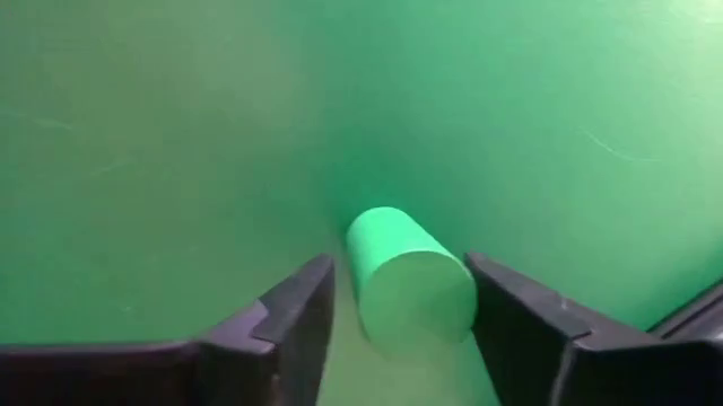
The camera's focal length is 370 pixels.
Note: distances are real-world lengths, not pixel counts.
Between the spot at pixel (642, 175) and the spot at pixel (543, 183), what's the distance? 1.8 inches
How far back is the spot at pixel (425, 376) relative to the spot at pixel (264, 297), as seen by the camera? 3.4 inches
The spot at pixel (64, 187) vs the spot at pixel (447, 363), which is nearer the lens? The spot at pixel (64, 187)
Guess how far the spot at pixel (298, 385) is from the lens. 2.7 inches
